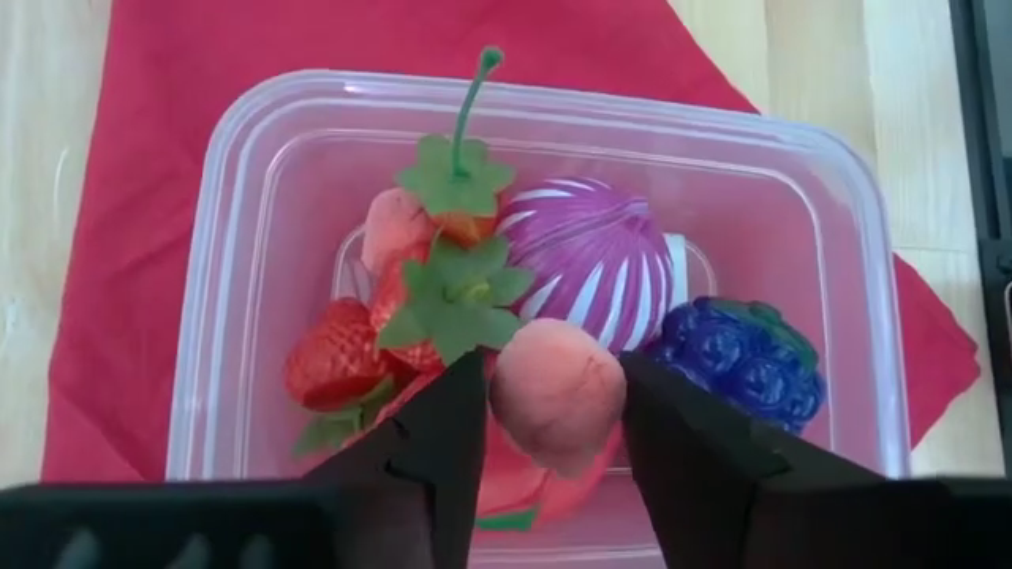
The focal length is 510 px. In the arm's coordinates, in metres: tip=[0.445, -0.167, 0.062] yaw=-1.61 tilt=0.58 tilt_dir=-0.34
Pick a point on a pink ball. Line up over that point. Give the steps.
Pink ball: at (557, 397)
Going straight down, the gripper lands at: (557, 378)
Error right in the image ~ -0.005 m
Error up in the image ~ -0.004 m
Image right, in the arm's axes = (cos(yaw), sin(yaw)) = (cos(-1.61), sin(-1.61)) = (-0.039, -0.999)
Image up, in the arm's axes = (-sin(yaw), cos(yaw)) = (0.999, -0.039)
Move = error right * image right + error up * image up = -0.005 * (-0.039, -0.999) + (-0.004) * (0.999, -0.039) = (-0.004, 0.005) m
New position = tip + move = (0.445, -0.167) + (-0.004, 0.005) = (0.441, -0.162) m
Length of the move = sqrt((-0.004)**2 + 0.005**2) = 0.006 m
Lined up before the move (within 0.02 m)? 0.006 < 0.02, so yes
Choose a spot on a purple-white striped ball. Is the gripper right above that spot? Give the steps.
Purple-white striped ball: at (581, 231)
Going straight down, the gripper lands at: (557, 378)
Error right in the image ~ 0.011 m
Error up in the image ~ 0.037 m
Image right, in the arm's axes = (cos(yaw), sin(yaw)) = (cos(-1.61), sin(-1.61)) = (-0.039, -0.999)
Image up, in the arm's axes = (-sin(yaw), cos(yaw)) = (0.999, -0.039)
Move = error right * image right + error up * image up = 0.011 * (-0.039, -0.999) + 0.037 * (0.999, -0.039) = (0.037, -0.012) m
New position = tip + move = (0.445, -0.167) + (0.037, -0.012) = (0.482, -0.179) m
Length of the move = sqrt(0.037**2 + (-0.012)**2) = 0.039 m
Lined up (within 0.02 m)? 0.039 >= 0.02, so no
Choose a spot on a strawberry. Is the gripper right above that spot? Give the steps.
Strawberry: at (419, 356)
Going straight down, the gripper lands at: (557, 378)
Error right in the image ~ -0.029 m
Error up in the image ~ 0.005 m
Image right, in the arm's axes = (cos(yaw), sin(yaw)) = (cos(-1.61), sin(-1.61)) = (-0.039, -0.999)
Image up, in the arm's axes = (-sin(yaw), cos(yaw)) = (0.999, -0.039)
Move = error right * image right + error up * image up = -0.029 * (-0.039, -0.999) + 0.005 * (0.999, -0.039) = (0.006, 0.029) m
New position = tip + move = (0.445, -0.167) + (0.006, 0.029) = (0.451, -0.138) m
Length of the move = sqrt(0.006**2 + 0.029**2) = 0.030 m
Lined up (within 0.02 m)? 0.030 >= 0.02, so no
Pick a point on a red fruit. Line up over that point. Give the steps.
Red fruit: at (336, 364)
Going straight down, the gripper lands at: (557, 378)
Error right in the image ~ -0.050 m
Error up in the image ~ 0.004 m
Image right, in the arm's axes = (cos(yaw), sin(yaw)) = (cos(-1.61), sin(-1.61)) = (-0.039, -0.999)
Image up, in the arm's axes = (-sin(yaw), cos(yaw)) = (0.999, -0.039)
Move = error right * image right + error up * image up = -0.050 * (-0.039, -0.999) + 0.004 * (0.999, -0.039) = (0.006, 0.050) m
New position = tip + move = (0.445, -0.167) + (0.006, 0.050) = (0.451, -0.117) m
Length of the move = sqrt(0.006**2 + 0.050**2) = 0.050 m
Lined up before the move (within 0.02 m)? 0.050 >= 0.02, so no
